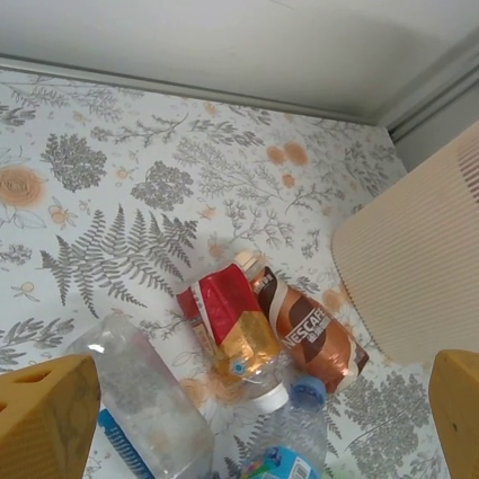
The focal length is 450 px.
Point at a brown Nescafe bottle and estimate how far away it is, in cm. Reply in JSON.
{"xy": [324, 349], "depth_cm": 41.4}
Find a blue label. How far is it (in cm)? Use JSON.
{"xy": [281, 463], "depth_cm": 32.5}
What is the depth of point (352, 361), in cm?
41.7
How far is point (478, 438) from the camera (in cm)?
7.5
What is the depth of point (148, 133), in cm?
48.5
